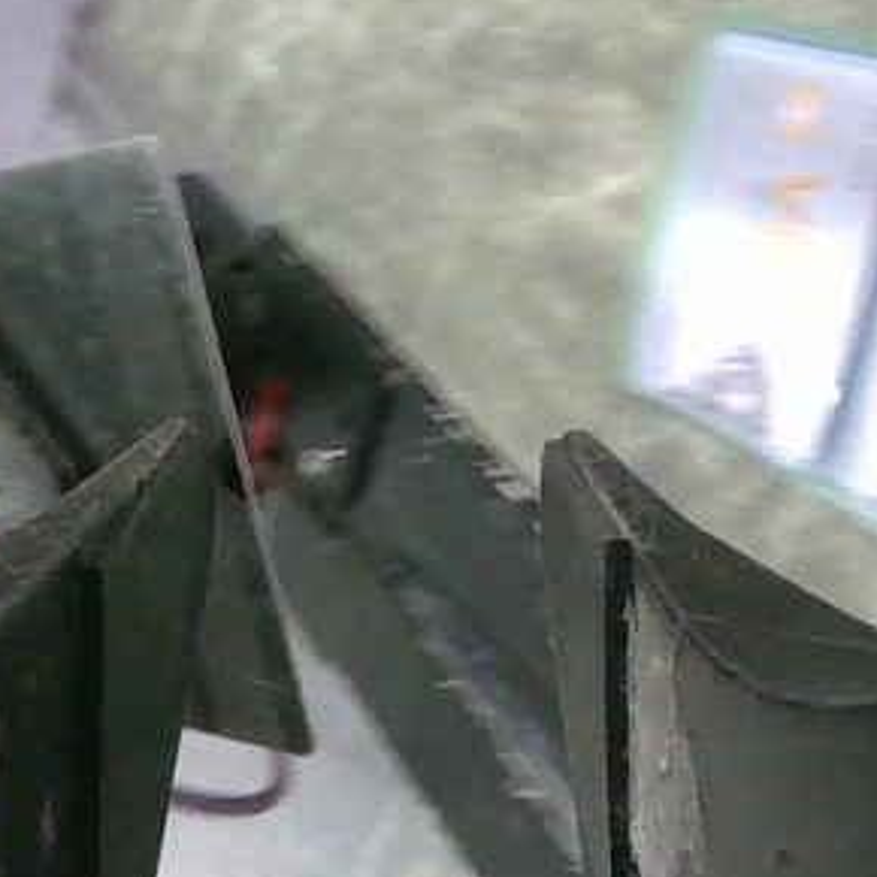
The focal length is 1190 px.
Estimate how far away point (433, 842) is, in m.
0.393
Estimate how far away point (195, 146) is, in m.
0.566
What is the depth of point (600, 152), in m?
0.341
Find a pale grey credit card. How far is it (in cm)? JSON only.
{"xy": [805, 137], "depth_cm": 26.9}
